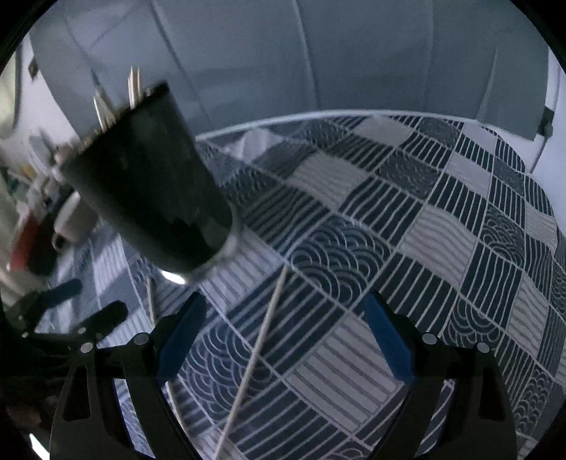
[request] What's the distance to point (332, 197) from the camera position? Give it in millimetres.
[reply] roughly 229 mm
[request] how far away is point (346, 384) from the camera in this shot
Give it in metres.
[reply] roughly 0.13 m
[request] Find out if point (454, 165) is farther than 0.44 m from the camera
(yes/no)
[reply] no
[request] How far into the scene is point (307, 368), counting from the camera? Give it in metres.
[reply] roughly 0.14 m
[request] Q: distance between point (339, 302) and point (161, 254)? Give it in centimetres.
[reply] roughly 16 cm
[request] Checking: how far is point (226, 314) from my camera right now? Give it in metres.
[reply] roughly 0.18 m
